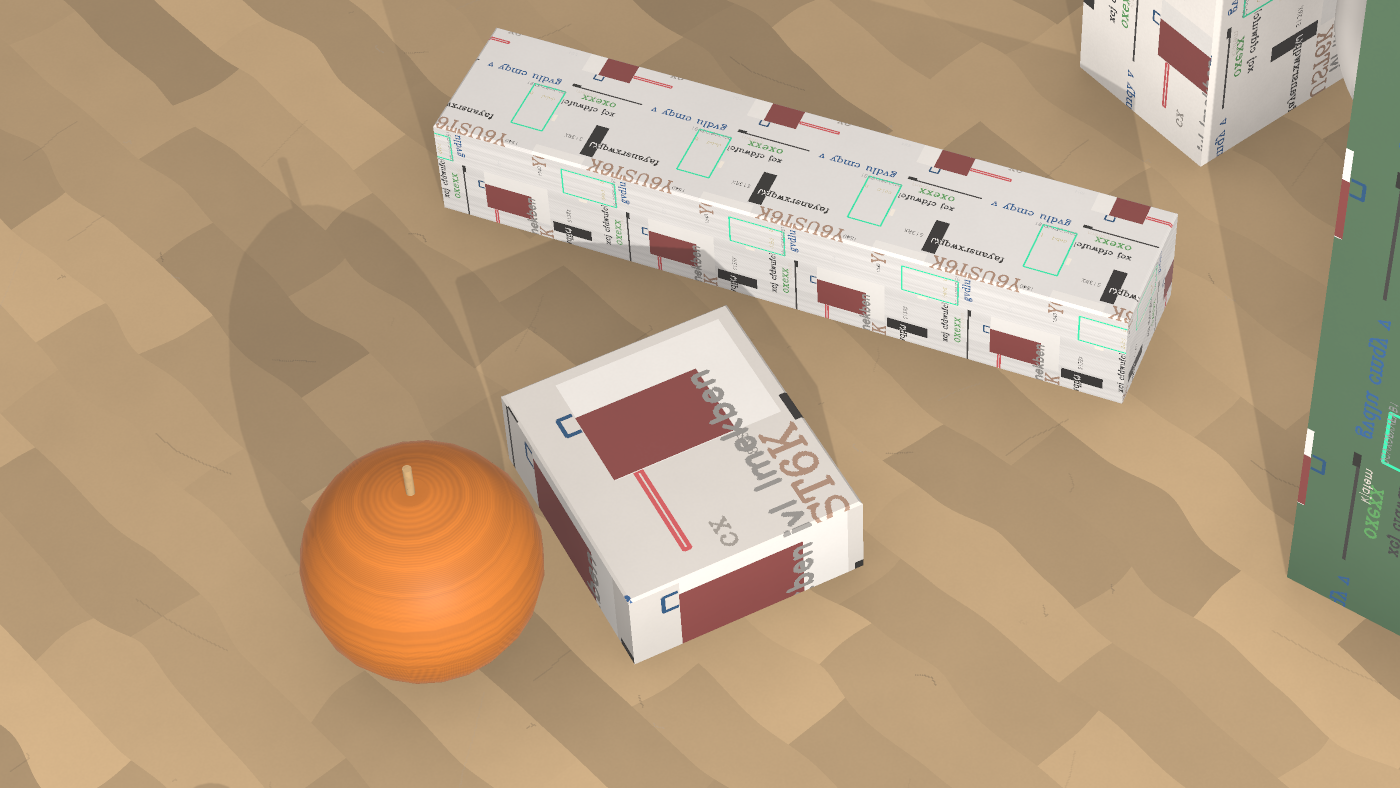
Question: distance camera the box at (809, 212)
(in cm) A rough figure will do. Answer in a sentence.
Answer: Along the camera's viewing axis, the box at (809, 212) is 106 centimetres out.

Question: What's the camera depth reading for point (949, 509)? (in cm) A rough figure will do. Answer in a sentence.
Answer: The photo places point (949, 509) at a depth of 103 centimetres.

Question: How far is it from the box at (809, 212) over to point (1002, 350)? (in cm) A rough figure will do. Answer in a sentence.
Answer: The 3D distance between the box at (809, 212) and point (1002, 350) comes to 7 centimetres.

Question: Now find how far point (969, 349) is from point (571, 110). (in cm) A rough figure will do. Answer in a sentence.
Answer: A straight line from point (571, 110) to point (969, 349) would be 14 centimetres long.

Question: Depth to point (1002, 350), please. (in cm) A rough figure will do. Answer in a sentence.
Answer: From where the picture was taken, point (1002, 350) is about 106 centimetres away.

